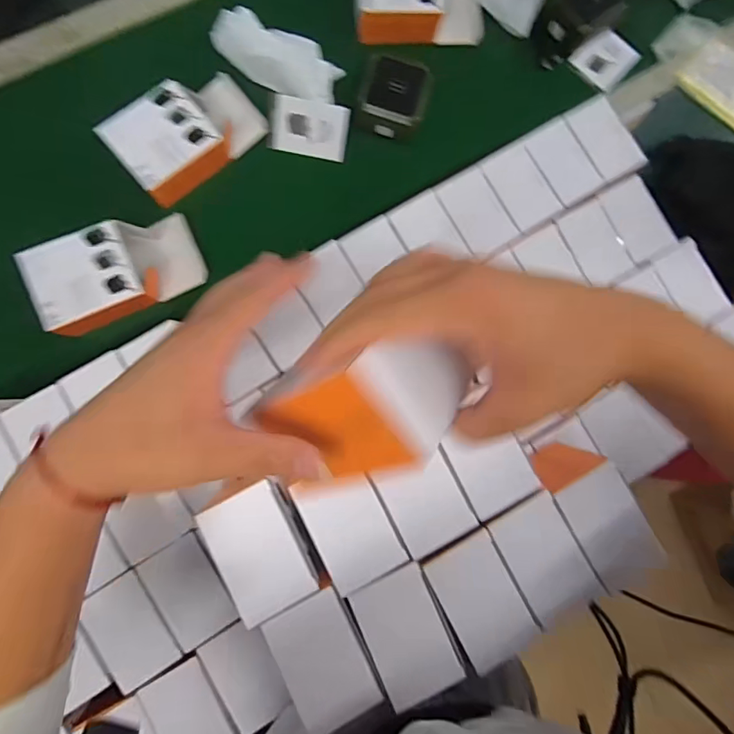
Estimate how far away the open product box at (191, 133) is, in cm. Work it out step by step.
Opposite edges: (126, 171), (239, 88)
True size: about 18.0 cm
Size in pixels = sqrt((239 - 126)^2 + (171 - 88)^2) = 140 px
Focal length: about 480 px
Depth = focal length * true size / size in pixels = 480 * 18.0 / 140 = 61.7 cm
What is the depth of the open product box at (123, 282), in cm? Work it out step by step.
Opposite edges: (31, 302), (194, 237)
True size: about 21.1 cm
Size in pixels = sqrt((194 - 31)^2 + (302 - 237)^2) = 175 px
Depth = focal length * true size / size in pixels = 480 * 21.1 / 175 = 57.9 cm
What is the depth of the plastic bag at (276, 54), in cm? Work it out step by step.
Opposite edges: (211, 28), (333, 89)
True size: about 17.7 cm
Size in pixels = sqrt((333 - 211)^2 + (89 - 28)^2) = 136 px
Depth = focal length * true size / size in pixels = 480 * 17.7 / 136 = 62.5 cm
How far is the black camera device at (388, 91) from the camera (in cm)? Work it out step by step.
Opposite edges: (404, 59), (384, 138)
True size: about 11.3 cm
Size in pixels = sqrt((404 - 384)^2 + (138 - 59)^2) = 81 px
Depth = focal length * true size / size in pixels = 480 * 11.3 / 81 = 67.0 cm
